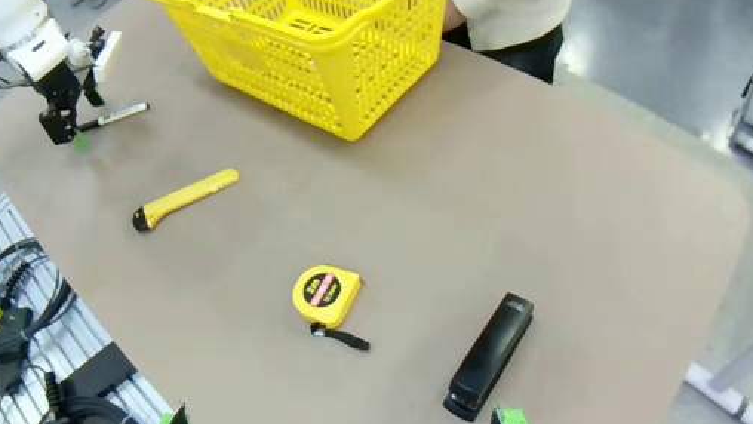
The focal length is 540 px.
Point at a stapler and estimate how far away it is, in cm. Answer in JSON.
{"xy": [491, 355], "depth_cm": 44.3}
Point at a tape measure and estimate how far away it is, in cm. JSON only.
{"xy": [328, 294], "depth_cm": 52.8}
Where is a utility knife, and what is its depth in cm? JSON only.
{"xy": [184, 197], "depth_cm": 64.8}
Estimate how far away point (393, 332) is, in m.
0.516
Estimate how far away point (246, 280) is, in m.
0.580
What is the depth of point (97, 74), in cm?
63.0
